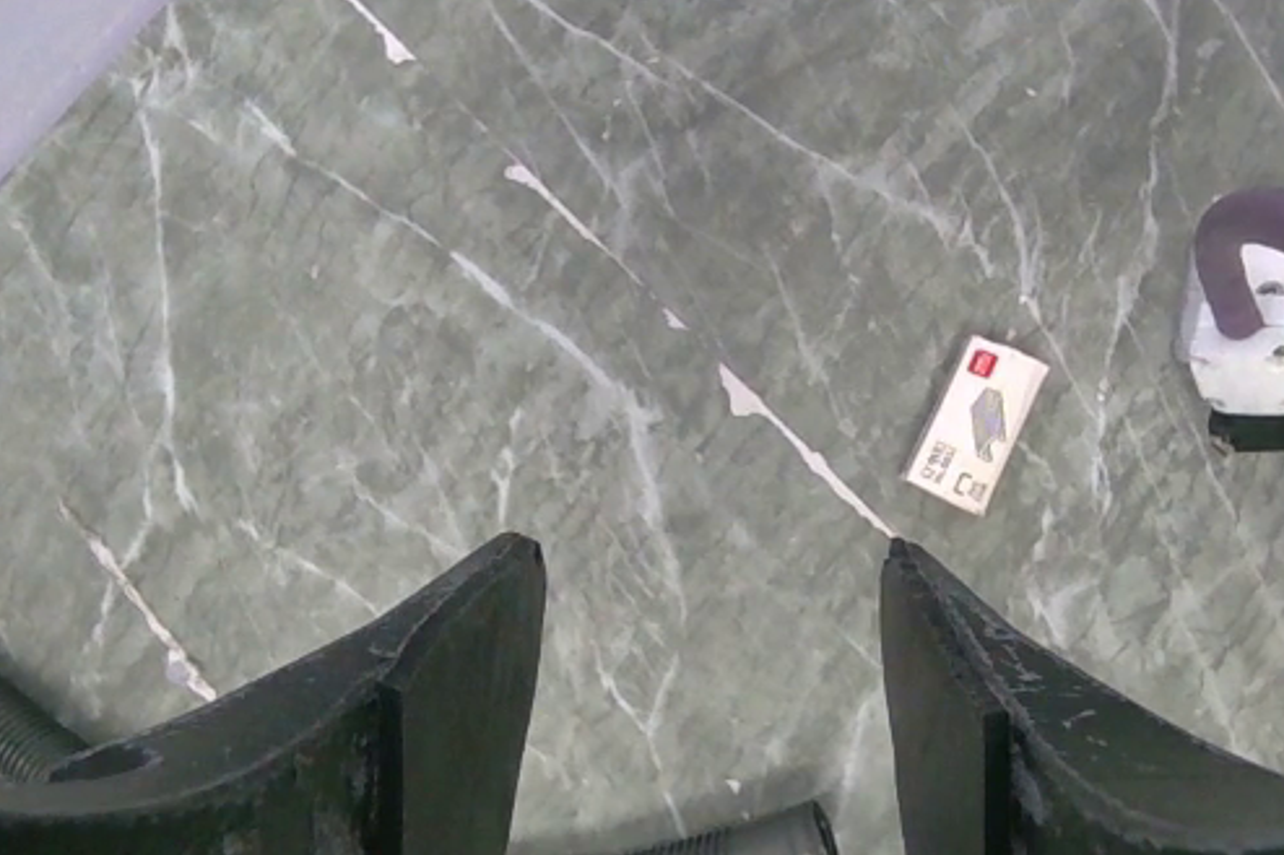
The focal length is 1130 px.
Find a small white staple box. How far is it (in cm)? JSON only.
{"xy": [973, 430], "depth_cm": 37.0}
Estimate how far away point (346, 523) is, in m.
0.42
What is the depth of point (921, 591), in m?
0.12
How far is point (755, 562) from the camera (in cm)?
39.8
